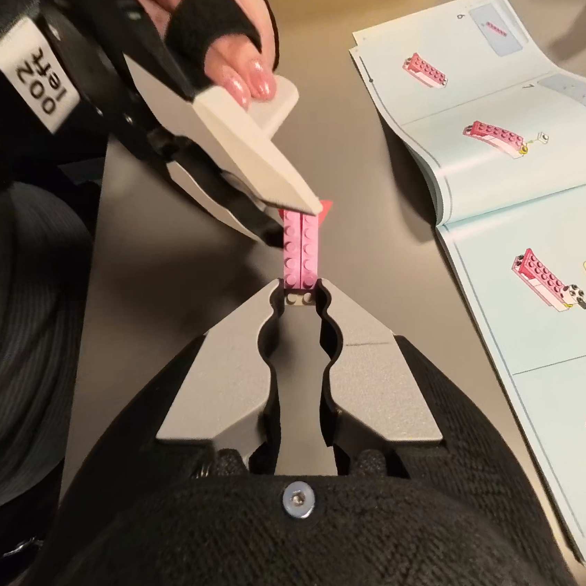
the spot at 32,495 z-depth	26.6 cm
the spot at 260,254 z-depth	20.2 cm
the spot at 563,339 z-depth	15.7 cm
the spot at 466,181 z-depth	17.0 cm
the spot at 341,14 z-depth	25.4 cm
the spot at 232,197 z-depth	17.0 cm
